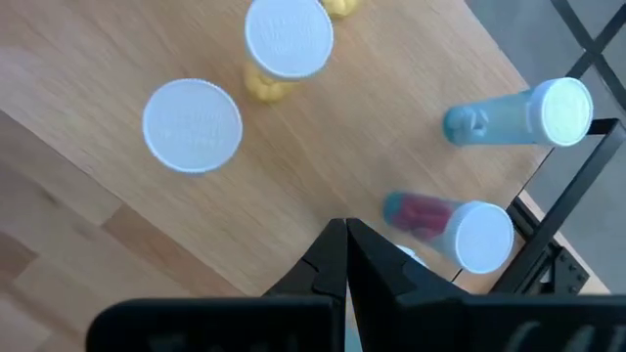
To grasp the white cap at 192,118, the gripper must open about 1 inch.
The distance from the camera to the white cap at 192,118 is 3 inches.
